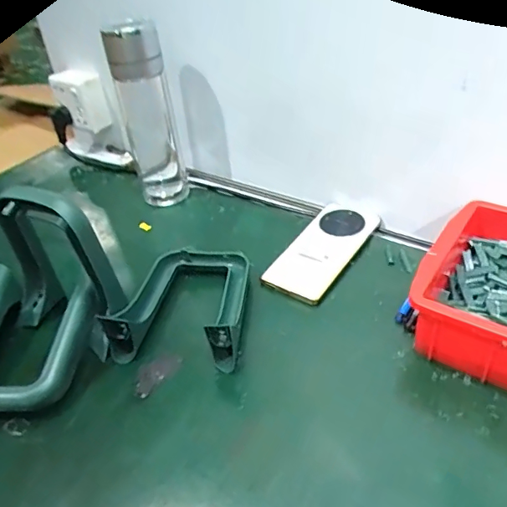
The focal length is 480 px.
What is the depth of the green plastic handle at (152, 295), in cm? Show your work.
Edges: (97, 315), (243, 315)
Actual span across the view ≈ 15.4 cm
Span in the image = 243 - 97 = 146 px
Distance = focal length * actual span / span in the image = 480 * 15.4 / 146 = 50.6 cm
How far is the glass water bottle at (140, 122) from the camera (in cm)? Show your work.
Edges: (127, 18), (174, 205)
Actual span across the view ≈ 25.6 cm
Span in the image = sqrt((174 - 127)^2 + (205 - 18)^2) = 193 px
Distance = focal length * actual span / span in the image = 480 * 25.6 / 193 = 63.7 cm
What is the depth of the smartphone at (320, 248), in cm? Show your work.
Edges: (354, 209), (287, 294)
Actual span across the view ≈ 12.8 cm
Span in the image = sqrt((354 - 287)^2 + (294 - 209)^2) = 108 px
Distance = focal length * actual span / span in the image = 480 * 12.8 / 108 = 56.9 cm
